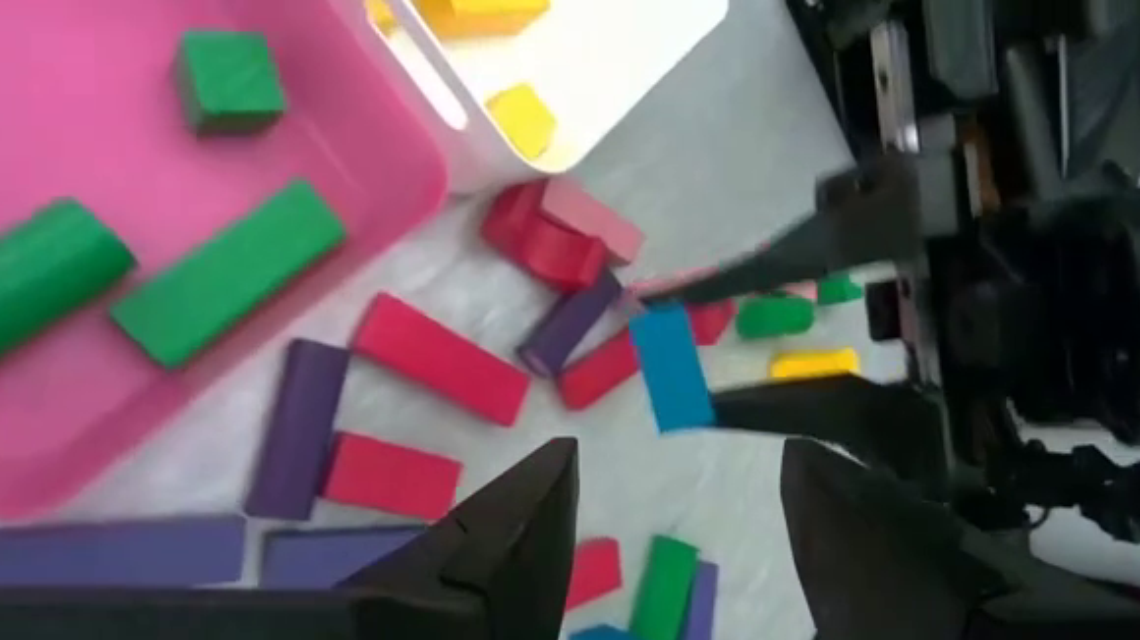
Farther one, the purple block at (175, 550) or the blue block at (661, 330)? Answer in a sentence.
Between the blue block at (661, 330) and the purple block at (175, 550), the one that lies farther from the camera is the purple block.
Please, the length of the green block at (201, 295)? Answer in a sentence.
The real-world length of the green block at (201, 295) comes to approximately 90 millimeters.
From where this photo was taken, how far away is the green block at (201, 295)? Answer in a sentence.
The z-distance from the camera to the green block at (201, 295) is 243 millimeters.
